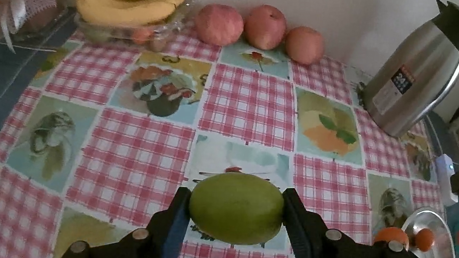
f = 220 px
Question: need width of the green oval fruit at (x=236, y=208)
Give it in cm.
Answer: It's about 4.8 cm across.

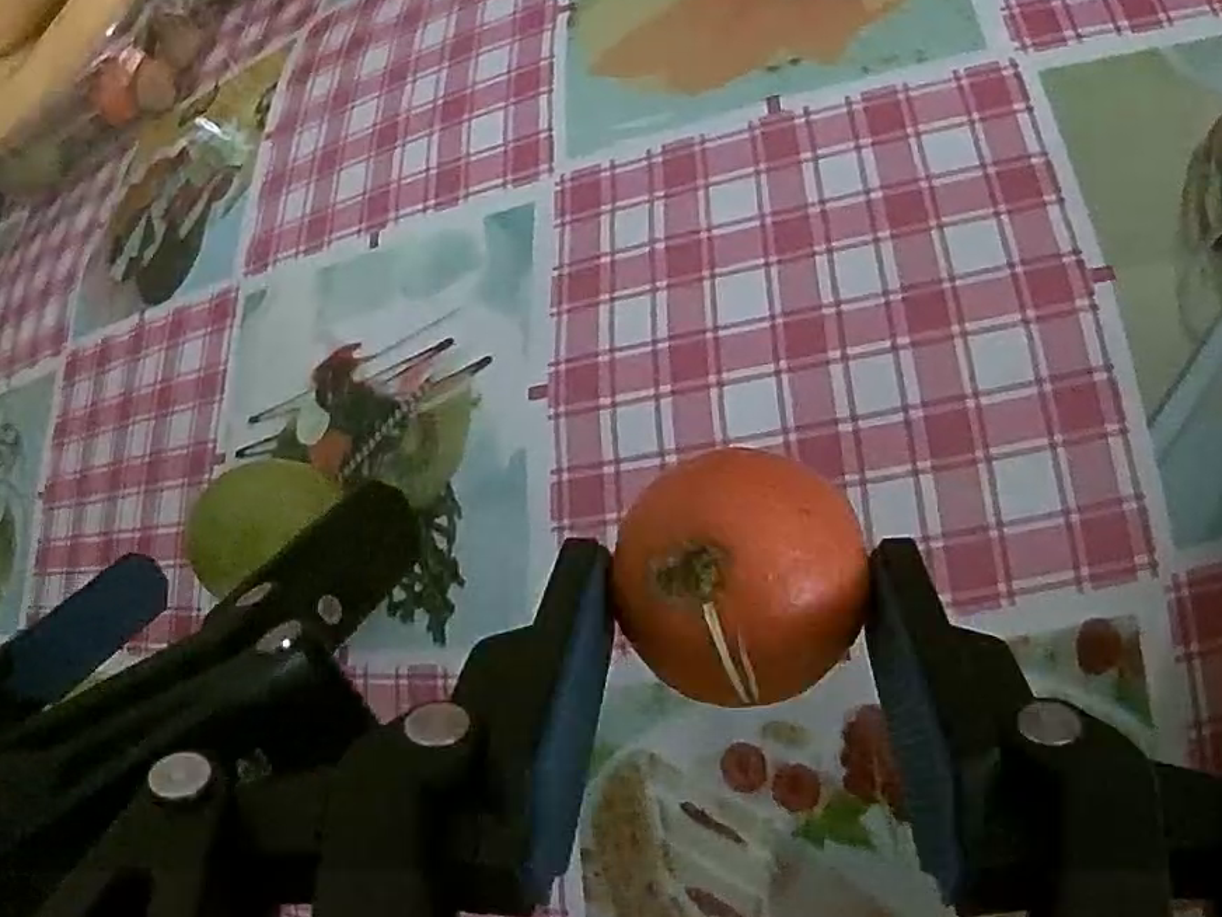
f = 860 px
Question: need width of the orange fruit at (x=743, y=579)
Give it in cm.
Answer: It's about 3.3 cm across.

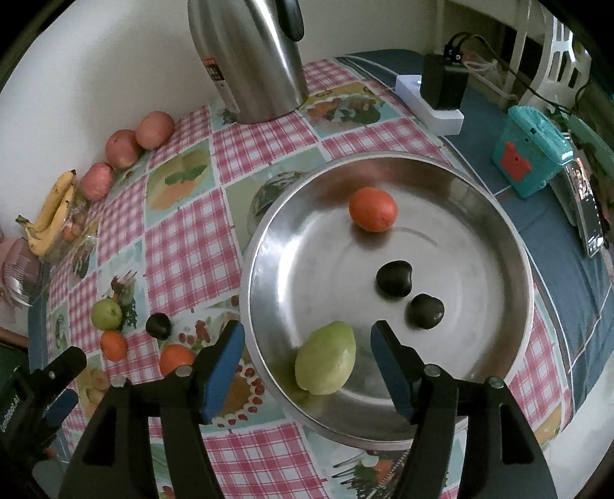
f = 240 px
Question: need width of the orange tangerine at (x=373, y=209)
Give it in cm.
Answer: It's about 4.0 cm across.

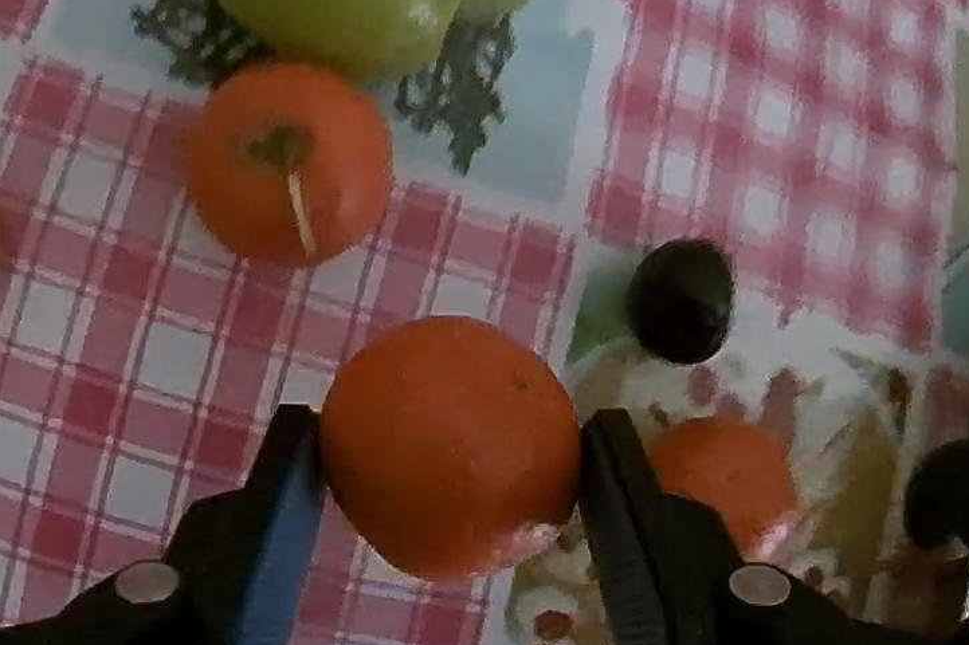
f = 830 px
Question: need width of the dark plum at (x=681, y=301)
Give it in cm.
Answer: It's about 2.3 cm across.

